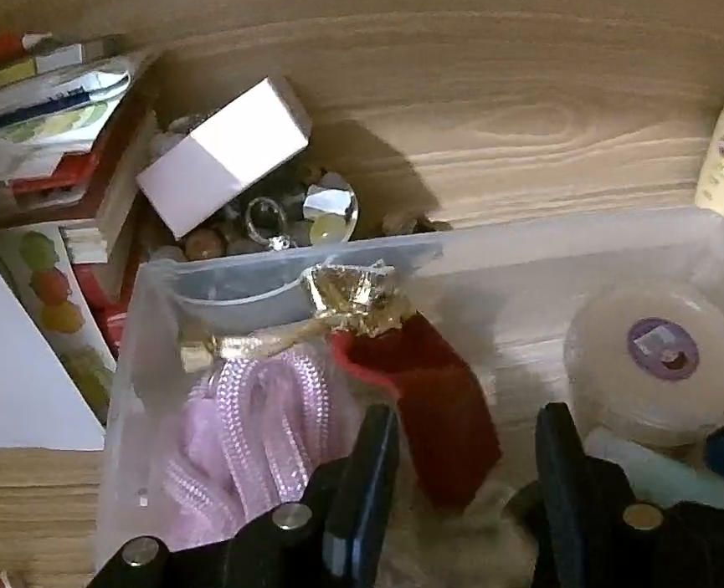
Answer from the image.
What distance is there between the white box located at column 227, row 155 and the pale green tube located at column 670, row 478? (in cm) Roughly is fine.
Approximately 20 centimetres.
camera to the pale green tube located at column 670, row 478 distance pls
(in cm) Roughly is fine.
Looks like 12 centimetres.
Let me know the depth of the white box located at column 227, row 155. (in cm) Roughly is fine.
Depth: 20 centimetres.
Point column 582, row 113 is further than point column 312, row 416 by how much? (in cm) Roughly is fine.
Estimated 14 centimetres.
